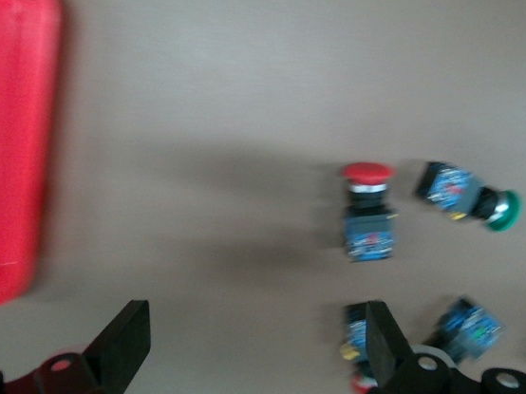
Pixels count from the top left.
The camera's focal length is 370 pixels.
<question>How far forward is the red tray at (x=16, y=0), measured from the fingertips along where the gripper points in centimetres? Digits only.</question>
<answer>12.6</answer>
<question>how far is the hand from the red-capped button at (x=362, y=173) at the finger tips
(Unit: centimetres) Digits only.</question>
<answer>16.6</answer>
<question>left or right of the jaws: the red tray at (x=16, y=0)</question>
<answer>left</answer>
<question>Vertical offset of the red tray at (x=16, y=0) w.r.t. gripper axis, end-effector frame. (Unit: centimetres)</question>
<answer>up: 18.0</answer>
